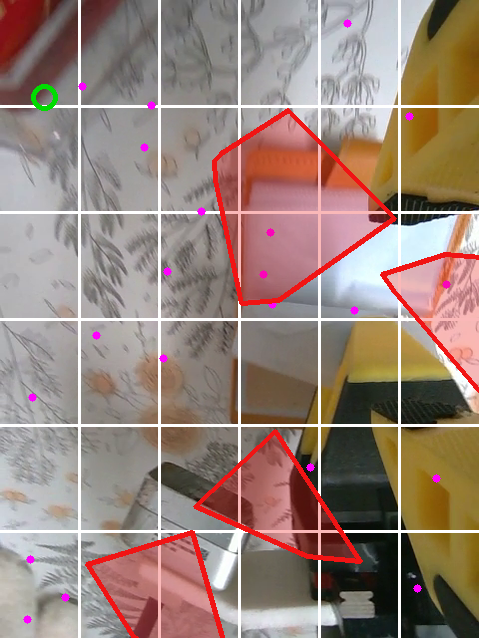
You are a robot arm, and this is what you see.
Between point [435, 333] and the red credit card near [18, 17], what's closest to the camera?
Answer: red credit card near [18, 17]
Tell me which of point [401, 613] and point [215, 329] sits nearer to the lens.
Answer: point [401, 613]
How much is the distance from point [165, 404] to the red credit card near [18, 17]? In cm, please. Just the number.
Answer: 19.5
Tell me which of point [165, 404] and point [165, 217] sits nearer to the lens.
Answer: point [165, 217]
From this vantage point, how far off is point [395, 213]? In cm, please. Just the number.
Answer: 8.6
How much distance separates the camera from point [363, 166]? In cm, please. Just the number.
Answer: 16.8
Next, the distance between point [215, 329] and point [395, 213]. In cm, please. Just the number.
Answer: 14.4
